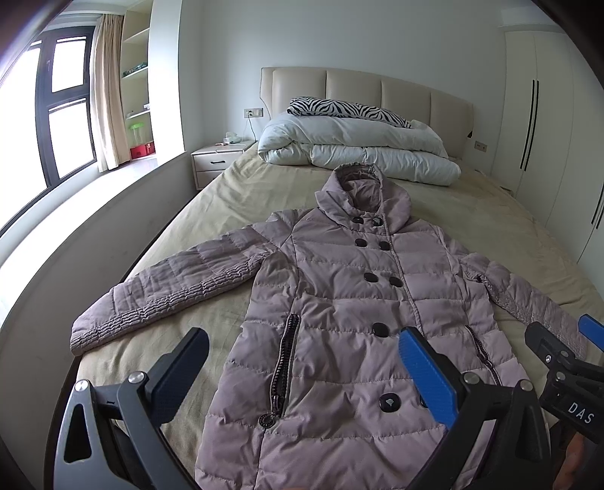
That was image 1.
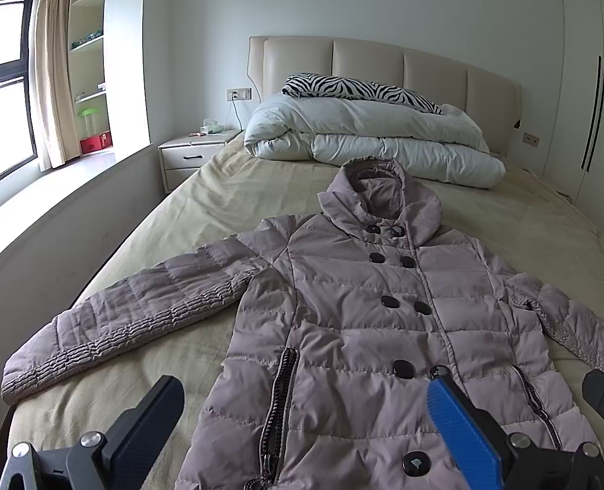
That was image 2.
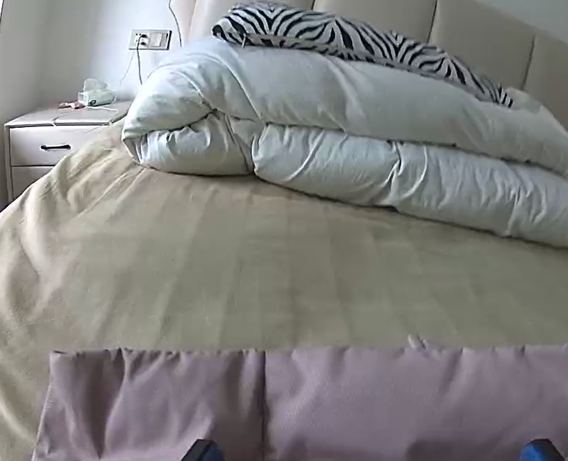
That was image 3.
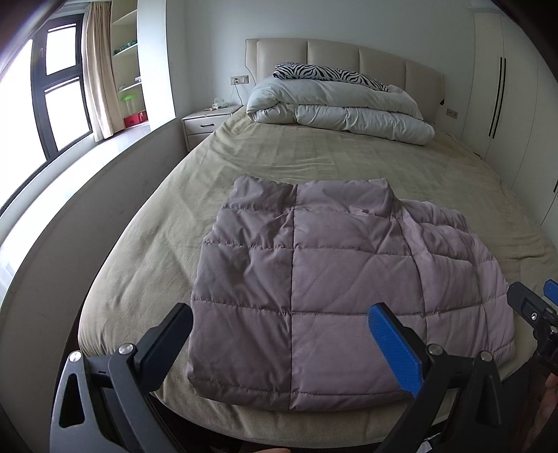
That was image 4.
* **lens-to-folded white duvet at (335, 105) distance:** 83.1 cm
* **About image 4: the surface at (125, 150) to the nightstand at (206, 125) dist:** 78.7 cm
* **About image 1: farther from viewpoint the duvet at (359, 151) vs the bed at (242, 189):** the duvet
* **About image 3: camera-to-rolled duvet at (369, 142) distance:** 71.3 cm
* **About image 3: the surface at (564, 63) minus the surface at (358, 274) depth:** 92.8 cm
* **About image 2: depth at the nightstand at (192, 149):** 168.5 cm
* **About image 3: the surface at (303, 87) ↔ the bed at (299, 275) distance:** 35.5 cm
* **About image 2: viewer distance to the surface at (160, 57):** 157.1 cm
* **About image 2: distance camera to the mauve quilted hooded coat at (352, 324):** 35.2 cm
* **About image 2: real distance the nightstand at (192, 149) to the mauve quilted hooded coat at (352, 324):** 167.5 cm
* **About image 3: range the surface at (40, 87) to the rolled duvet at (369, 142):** 164.3 cm
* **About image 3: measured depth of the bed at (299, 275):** 48.7 cm
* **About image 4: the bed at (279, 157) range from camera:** 62.0 cm
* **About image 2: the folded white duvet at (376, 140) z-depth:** 96.4 cm
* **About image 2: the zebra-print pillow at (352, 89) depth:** 94.0 cm
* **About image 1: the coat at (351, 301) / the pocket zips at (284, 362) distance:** 14.5 cm
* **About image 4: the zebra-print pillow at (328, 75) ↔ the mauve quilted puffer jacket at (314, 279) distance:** 102.2 cm
